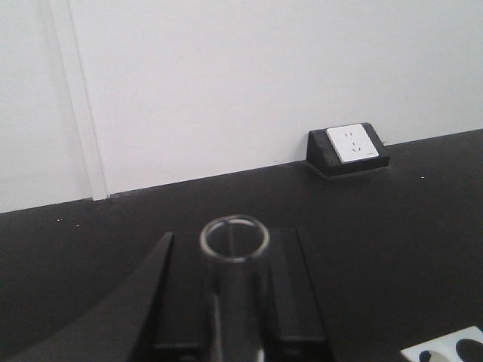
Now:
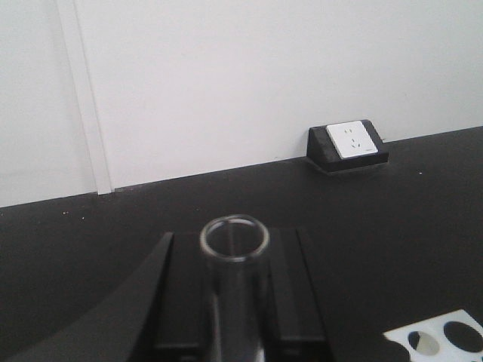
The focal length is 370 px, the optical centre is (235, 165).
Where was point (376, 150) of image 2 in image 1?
[377, 154]
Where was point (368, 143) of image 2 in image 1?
[369, 147]
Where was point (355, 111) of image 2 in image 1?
[355, 114]
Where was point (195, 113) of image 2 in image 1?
[192, 117]
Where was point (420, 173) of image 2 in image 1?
[422, 177]
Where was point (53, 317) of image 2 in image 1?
[47, 332]
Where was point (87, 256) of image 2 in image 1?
[81, 265]
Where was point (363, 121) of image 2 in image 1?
[363, 124]
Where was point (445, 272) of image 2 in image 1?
[451, 281]
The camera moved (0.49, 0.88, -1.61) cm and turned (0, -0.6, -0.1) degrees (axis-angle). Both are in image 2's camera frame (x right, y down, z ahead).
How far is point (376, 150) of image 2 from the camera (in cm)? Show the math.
Match in image 1: (377, 154)
Lens distortion: small
With the camera's turn undone = (377, 154) rotated by (0, 0.6, 0.1) degrees = (381, 154)
Parallax in x = 381 − 376 = 5 px, too small to triangulate
Depth ≈ 78.3 cm
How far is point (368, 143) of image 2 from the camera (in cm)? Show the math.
Match in image 1: (369, 147)
Lens distortion: small
With the camera's turn undone = (369, 147) rotated by (0, 0.6, 0.1) degrees = (373, 147)
Parallax in x = 373 − 368 = 5 px, too small to triangulate
Depth ≈ 79.1 cm
